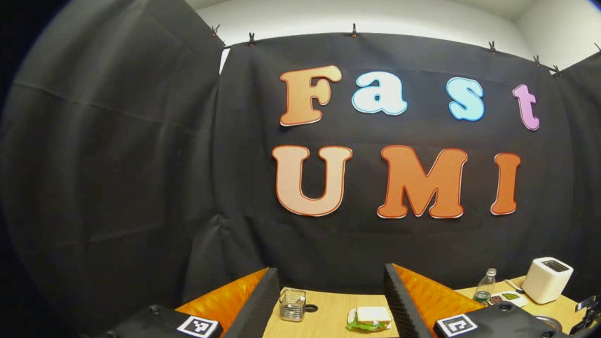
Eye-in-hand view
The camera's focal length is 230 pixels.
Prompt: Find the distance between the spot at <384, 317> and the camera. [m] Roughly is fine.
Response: 0.49m.

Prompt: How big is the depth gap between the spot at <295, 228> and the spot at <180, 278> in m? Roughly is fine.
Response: 0.25m.

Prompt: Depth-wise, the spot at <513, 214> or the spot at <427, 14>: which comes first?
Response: The spot at <513, 214>.

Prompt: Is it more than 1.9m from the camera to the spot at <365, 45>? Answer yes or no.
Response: No.

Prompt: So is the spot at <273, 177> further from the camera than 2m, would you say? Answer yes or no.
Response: No.

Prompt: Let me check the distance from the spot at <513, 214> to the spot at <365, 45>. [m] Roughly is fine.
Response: 1.10m.

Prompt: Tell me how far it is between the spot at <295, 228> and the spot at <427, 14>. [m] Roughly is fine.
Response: 1.78m.

